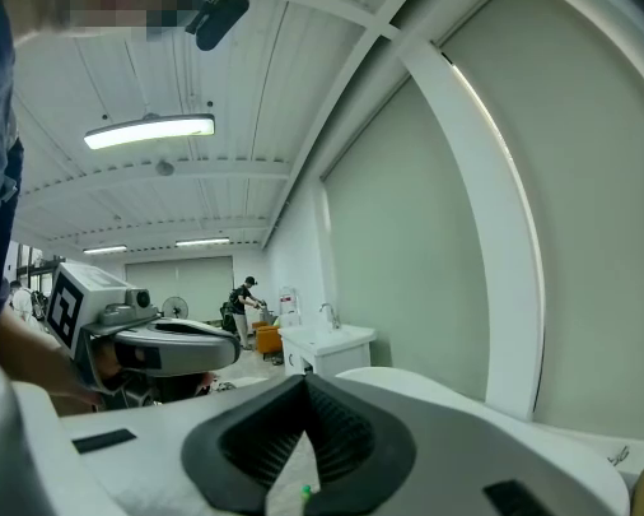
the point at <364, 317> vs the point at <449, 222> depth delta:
0.67 metres
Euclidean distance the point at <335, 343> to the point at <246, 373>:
2.08 metres
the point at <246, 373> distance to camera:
2.42 metres
